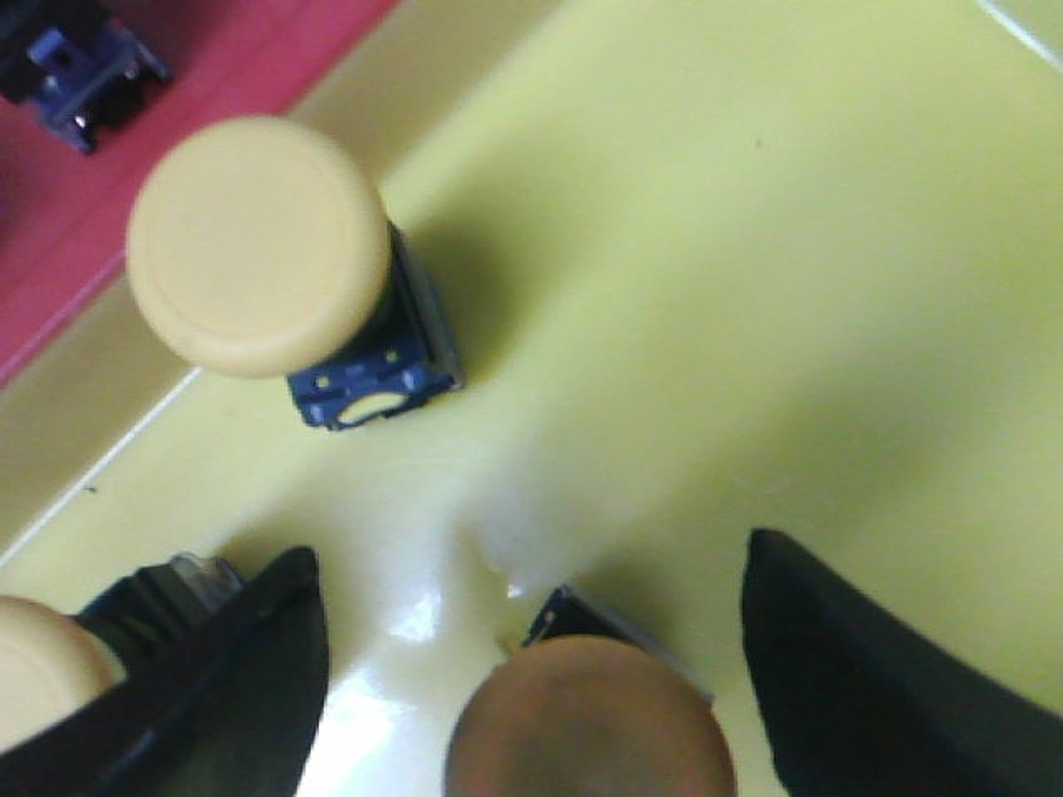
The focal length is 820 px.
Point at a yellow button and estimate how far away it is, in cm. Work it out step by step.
Pixel: (259, 253)
Edge pixels: (158, 334), (354, 162)
Size in pixels = sqrt((354 - 158)^2 + (334 - 162)^2) = 261 px
Physical size: about 3.8 cm
Depth = focal length * physical size / size in pixels = 820 * 3.8 / 261 = 11.9 cm
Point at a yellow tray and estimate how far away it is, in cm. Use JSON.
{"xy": [739, 241], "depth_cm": 19.0}
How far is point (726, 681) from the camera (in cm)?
17.5
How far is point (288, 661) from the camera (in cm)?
9.6
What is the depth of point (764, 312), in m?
0.19
